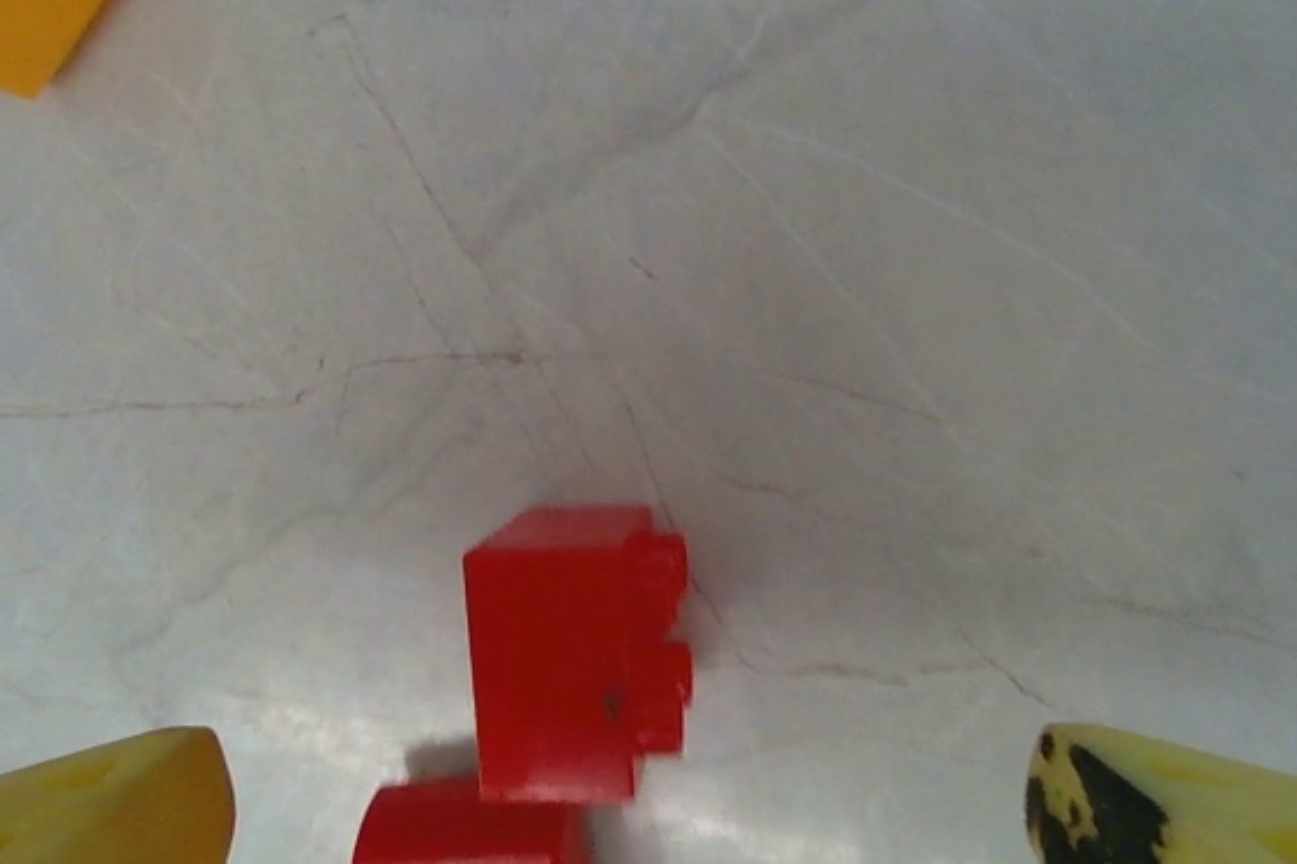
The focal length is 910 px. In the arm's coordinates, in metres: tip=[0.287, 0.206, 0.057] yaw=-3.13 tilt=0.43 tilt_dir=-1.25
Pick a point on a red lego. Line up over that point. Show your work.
Red lego: pixel (581, 683)
Going straight down, the gripper lands at: (647, 715)
Gap right in the image ≈ -0.007 m
Gap up in the image ≈ 0.004 m
Image right, in the arm's axes = (cos(yaw), sin(yaw)) = (cos(-3.13), sin(-3.13)) = (-1.000, -0.012)
Image up, in the arm's axes = (-sin(yaw), cos(yaw)) = (0.012, -1.000)
Move = gap right × image right + gap up × image up = -0.007 × (-1.000, -0.012) + 0.004 × (0.012, -1.000) = (0.007, -0.004) m
Goal = tip + move = (0.287, 0.206) + (0.007, -0.004) = (0.294, 0.202) m
Distance to move = √(0.007² + (-0.004)²) = 0.008 m
Lined up before the move (within 0.02 m)? 0.008 < 0.02, so yes
